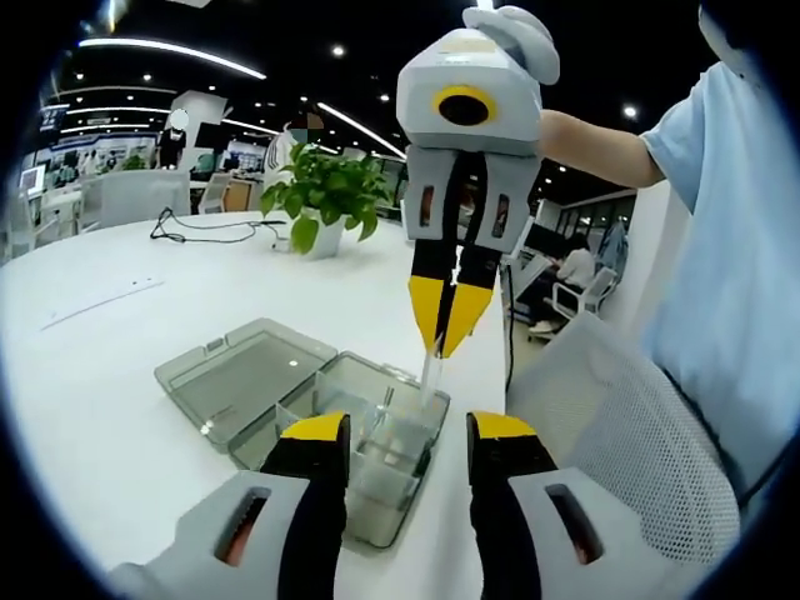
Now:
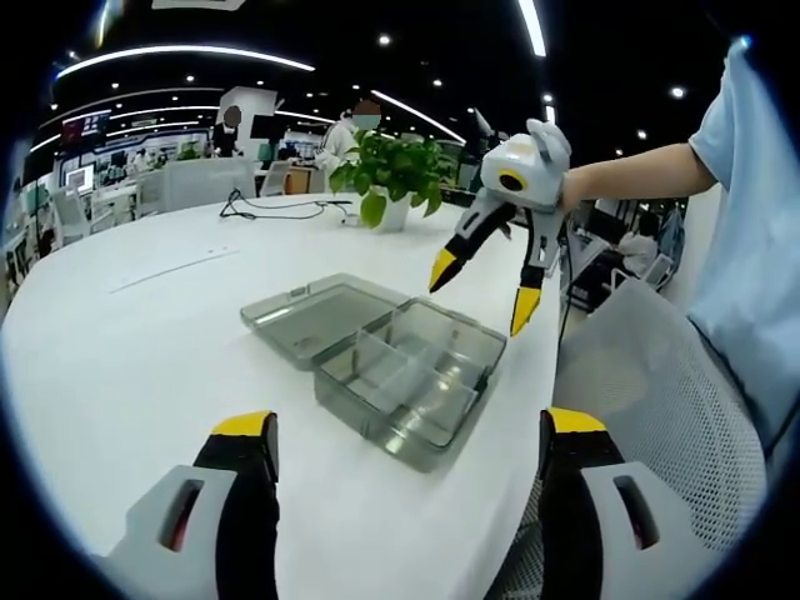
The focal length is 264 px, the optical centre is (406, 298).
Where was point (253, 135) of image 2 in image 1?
[197, 144]
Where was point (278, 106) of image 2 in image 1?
[226, 114]
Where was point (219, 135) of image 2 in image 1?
[166, 141]
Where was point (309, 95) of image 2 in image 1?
[257, 105]
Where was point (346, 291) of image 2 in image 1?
[269, 340]
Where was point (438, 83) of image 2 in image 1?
[385, 98]
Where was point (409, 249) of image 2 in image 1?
[341, 278]
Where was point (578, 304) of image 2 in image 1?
[520, 318]
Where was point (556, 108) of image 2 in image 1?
hidden
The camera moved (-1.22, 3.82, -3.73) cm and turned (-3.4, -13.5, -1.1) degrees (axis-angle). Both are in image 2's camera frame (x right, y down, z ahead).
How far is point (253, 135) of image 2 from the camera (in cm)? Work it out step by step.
Same point in image 1: (197, 144)
Lens distortion: too large to triangulate
Estimated depth ~ 268.7 cm
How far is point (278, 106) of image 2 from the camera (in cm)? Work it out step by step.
Same point in image 1: (226, 114)
Lens distortion: too large to triangulate
Estimated depth ~ 383.4 cm
